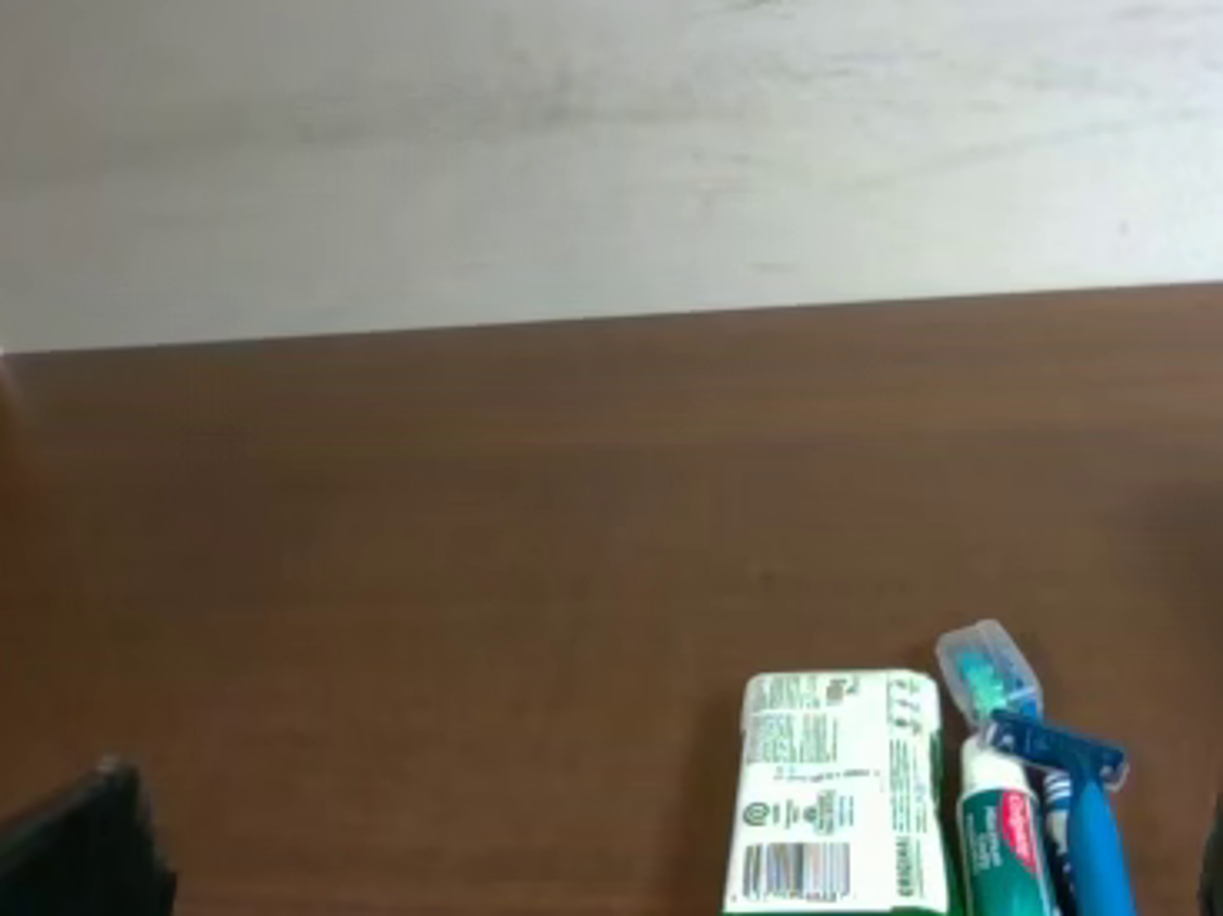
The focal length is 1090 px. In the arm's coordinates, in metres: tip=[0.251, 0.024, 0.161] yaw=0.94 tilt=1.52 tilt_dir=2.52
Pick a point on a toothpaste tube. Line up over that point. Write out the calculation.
Toothpaste tube: at (1011, 871)
Spot straight below the gripper: below the image
Offset right in the image ~ 0.062 m
Offset up in the image ~ 0.111 m
Image right, in the arm's axes = (cos(yaw), sin(yaw)) = (cos(0.94), sin(0.94)) = (0.590, 0.808)
Image up, in the arm's axes = (-sin(yaw), cos(yaw)) = (-0.808, 0.590)
Move = offset right * image right + offset up * image up = 0.062 * (0.590, 0.808) + 0.111 * (-0.808, 0.590) = (-0.053, 0.116) m
New position = tip + move = (0.251, 0.024) + (-0.053, 0.116) = (0.198, 0.140) m
Distance to move = sqrt((-0.053)**2 + 0.116**2) = 0.128 m
Lined up to begin with (within 0.02 m)? 0.128 >= 0.02, so no
